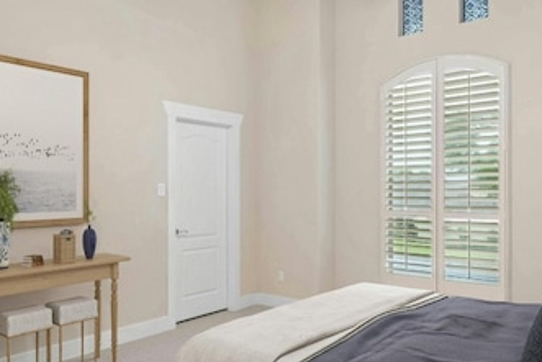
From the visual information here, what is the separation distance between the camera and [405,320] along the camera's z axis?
7.73 feet

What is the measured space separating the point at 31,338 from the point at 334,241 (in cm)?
289

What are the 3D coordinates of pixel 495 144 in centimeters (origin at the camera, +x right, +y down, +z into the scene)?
(189, -30, 410)

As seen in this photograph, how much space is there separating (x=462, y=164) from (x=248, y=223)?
2.33 metres

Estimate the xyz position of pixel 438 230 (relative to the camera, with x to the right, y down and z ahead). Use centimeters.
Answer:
(151, 45, 437)

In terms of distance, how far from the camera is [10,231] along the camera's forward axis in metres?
3.33

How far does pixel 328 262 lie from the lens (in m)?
5.07

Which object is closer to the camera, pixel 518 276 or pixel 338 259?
pixel 518 276

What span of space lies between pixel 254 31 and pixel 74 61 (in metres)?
2.27

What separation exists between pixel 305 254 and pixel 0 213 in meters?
2.83

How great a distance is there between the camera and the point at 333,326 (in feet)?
7.19

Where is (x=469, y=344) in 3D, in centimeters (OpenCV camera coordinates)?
(81, 67, 194)

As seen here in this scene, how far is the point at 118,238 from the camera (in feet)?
13.7

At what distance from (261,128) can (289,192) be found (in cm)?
82

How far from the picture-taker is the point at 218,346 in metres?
2.03

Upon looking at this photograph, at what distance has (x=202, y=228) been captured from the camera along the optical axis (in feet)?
16.4

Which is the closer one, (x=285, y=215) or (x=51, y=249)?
(x=51, y=249)

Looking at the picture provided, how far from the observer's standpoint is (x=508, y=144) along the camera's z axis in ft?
13.2

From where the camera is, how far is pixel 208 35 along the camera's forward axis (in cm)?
508

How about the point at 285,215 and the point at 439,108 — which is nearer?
the point at 439,108

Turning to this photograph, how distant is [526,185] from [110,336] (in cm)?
359
